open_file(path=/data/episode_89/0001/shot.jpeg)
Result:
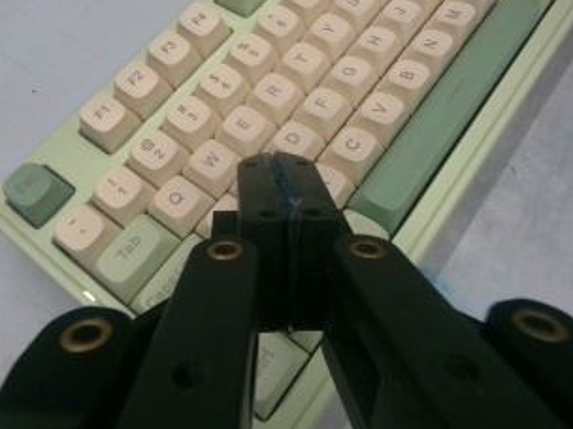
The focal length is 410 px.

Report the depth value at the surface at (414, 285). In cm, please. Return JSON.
{"estimate_cm": 7.0}
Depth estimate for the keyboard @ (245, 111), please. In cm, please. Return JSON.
{"estimate_cm": 15.2}
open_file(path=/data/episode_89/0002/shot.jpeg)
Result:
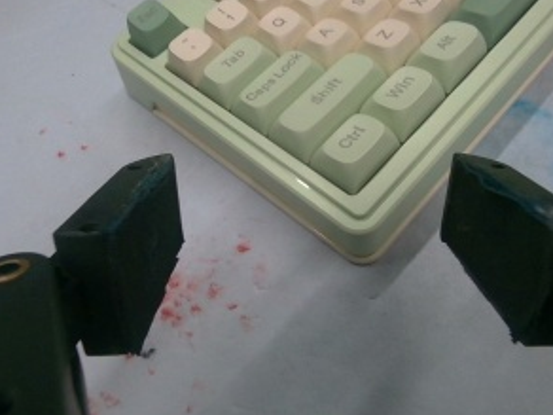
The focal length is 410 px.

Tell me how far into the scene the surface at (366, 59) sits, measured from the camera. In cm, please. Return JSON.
{"estimate_cm": 13.2}
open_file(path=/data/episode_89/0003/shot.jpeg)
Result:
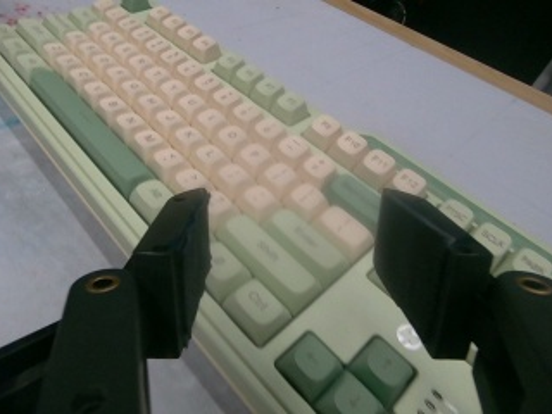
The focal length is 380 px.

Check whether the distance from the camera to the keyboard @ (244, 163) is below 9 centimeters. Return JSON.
{"estimate": false}
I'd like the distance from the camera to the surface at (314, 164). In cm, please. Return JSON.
{"estimate_cm": 19.5}
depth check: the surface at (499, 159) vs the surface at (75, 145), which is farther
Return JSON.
{"estimate": "surface at (499, 159)"}
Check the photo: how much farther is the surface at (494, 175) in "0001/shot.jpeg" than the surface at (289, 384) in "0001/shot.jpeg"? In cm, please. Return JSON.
{"estimate_cm": 5.1}
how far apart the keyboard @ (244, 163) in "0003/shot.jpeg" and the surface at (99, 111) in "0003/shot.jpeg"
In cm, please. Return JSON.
{"estimate_cm": 9.2}
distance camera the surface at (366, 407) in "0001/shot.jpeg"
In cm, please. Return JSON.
{"estimate_cm": 7.1}
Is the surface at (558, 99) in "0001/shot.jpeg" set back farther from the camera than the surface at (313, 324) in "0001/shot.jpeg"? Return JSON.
{"estimate": true}
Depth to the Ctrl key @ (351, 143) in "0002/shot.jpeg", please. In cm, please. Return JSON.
{"estimate_cm": 11.9}
